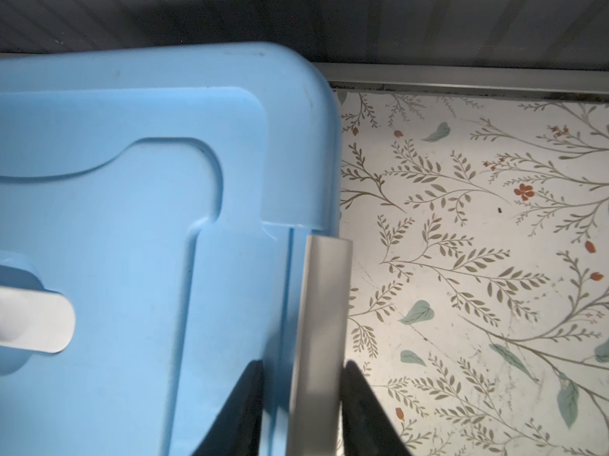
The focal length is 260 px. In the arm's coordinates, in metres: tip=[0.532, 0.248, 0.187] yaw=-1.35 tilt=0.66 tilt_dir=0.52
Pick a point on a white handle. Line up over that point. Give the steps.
White handle: at (23, 318)
Going straight down, the gripper lands at: (300, 375)
Gap right in the image ≈ -0.127 m
Gap up in the image ≈ 0.015 m
Image right, in the arm's axes = (cos(yaw), sin(yaw)) = (cos(-1.35), sin(-1.35)) = (0.219, -0.976)
Image up, in the arm's axes = (-sin(yaw), cos(yaw)) = (0.976, 0.219)
Move = gap right × image right + gap up × image up = -0.127 × (0.219, -0.976) + 0.015 × (0.976, 0.219) = (-0.013, 0.127) m
Goal = tip + move = (0.532, 0.248) + (-0.013, 0.127) = (0.519, 0.375) m
Length of the move = √((-0.013)² + 0.127²) = 0.128 m
Lined up already (within 0.02 m)? 0.128 ≥ 0.02, so no
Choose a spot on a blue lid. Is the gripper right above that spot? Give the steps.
Blue lid: at (142, 181)
Going straight down, the gripper lands at: (300, 375)
Gap right in the image ≈ -0.068 m
Gap up in the image ≈ 0.071 m
Image right, in the arm's axes = (cos(yaw), sin(yaw)) = (cos(-1.35), sin(-1.35)) = (0.219, -0.976)
Image up, in the arm's axes = (-sin(yaw), cos(yaw)) = (0.976, 0.219)
Move = gap right × image right + gap up × image up = -0.068 × (0.219, -0.976) + 0.071 × (0.976, 0.219) = (0.054, 0.082) m
Goal = tip + move = (0.532, 0.248) + (0.054, 0.082) = (0.586, 0.330) m
Length of the move = √(0.054² + 0.082²) = 0.098 m
Lined up (within 0.02 m)? 0.098 ≥ 0.02, so no
